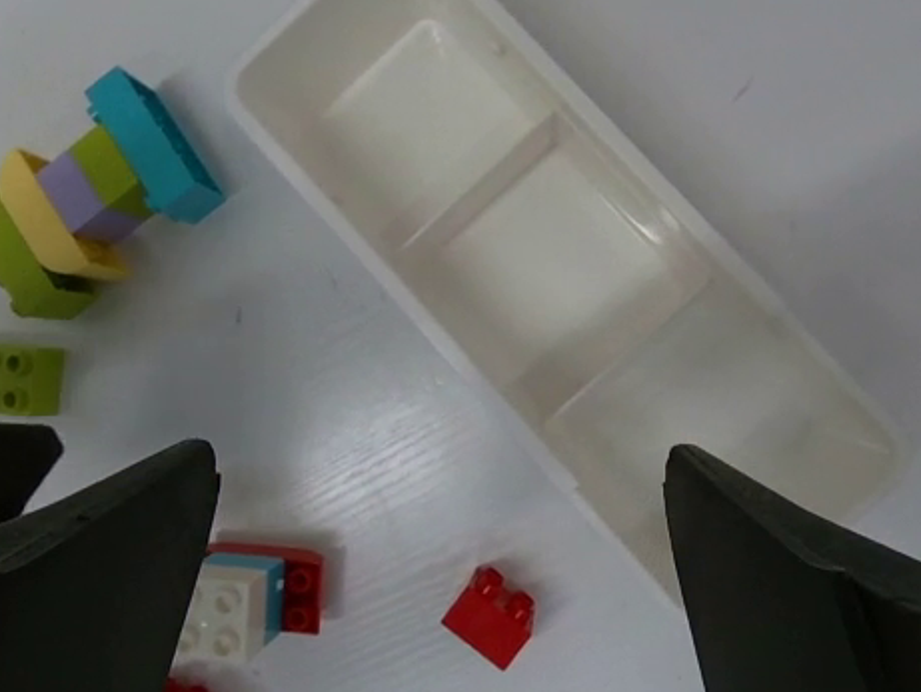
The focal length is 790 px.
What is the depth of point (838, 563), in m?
0.088
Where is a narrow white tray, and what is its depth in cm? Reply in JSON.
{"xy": [570, 259], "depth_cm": 33.1}
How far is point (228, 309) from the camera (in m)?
0.355
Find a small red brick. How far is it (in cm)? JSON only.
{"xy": [490, 613], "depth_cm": 30.8}
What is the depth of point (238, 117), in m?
0.290
